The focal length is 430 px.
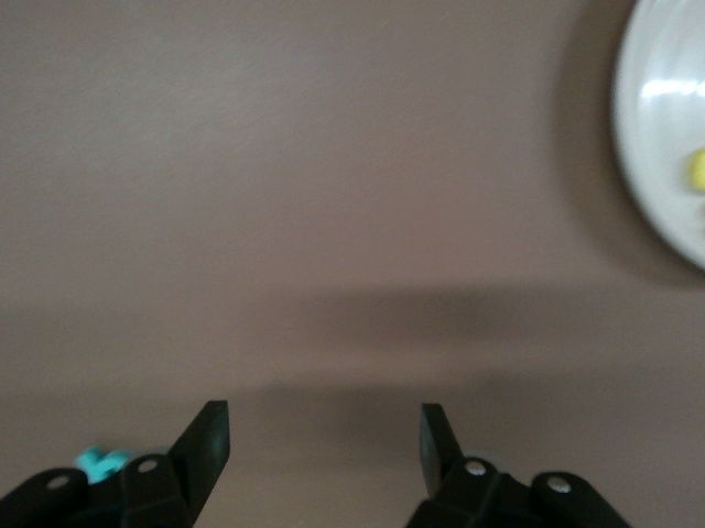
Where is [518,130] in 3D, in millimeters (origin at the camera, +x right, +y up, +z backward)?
(86, 71, -223)

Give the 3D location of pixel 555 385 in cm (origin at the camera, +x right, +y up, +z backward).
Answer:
(11.6, -7.0, -24.6)

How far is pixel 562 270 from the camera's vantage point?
0.236m

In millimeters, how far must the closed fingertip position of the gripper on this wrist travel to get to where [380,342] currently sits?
81

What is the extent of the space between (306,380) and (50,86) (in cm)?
20.2

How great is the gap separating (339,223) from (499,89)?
0.356 feet

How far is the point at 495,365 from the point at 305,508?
0.462 ft

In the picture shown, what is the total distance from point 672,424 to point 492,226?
0.164 metres

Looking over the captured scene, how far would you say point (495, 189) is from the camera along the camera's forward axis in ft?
0.748

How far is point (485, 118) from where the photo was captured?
8.74 inches

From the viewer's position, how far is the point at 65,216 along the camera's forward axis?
22.2 centimetres

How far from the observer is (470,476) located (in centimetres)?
10.6

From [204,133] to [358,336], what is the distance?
13.5cm

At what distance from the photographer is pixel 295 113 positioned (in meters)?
0.219

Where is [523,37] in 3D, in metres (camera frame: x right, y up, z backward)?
(0.086, 0.117, -0.216)

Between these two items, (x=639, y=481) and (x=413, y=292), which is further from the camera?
(x=639, y=481)

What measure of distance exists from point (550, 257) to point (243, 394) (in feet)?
0.615

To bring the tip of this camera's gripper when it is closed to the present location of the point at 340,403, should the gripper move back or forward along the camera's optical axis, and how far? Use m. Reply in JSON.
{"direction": "forward", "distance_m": 0.080}

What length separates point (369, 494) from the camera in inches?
9.93

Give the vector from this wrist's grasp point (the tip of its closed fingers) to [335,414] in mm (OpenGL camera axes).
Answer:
(-1, -26, -81)

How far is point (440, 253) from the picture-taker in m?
0.233

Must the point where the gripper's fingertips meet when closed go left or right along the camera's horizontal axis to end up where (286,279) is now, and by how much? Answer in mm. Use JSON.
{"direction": "left", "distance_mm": 26}

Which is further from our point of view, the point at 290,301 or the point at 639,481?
the point at 639,481

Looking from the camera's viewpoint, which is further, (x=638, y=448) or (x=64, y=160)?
(x=638, y=448)

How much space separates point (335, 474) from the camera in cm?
25.0
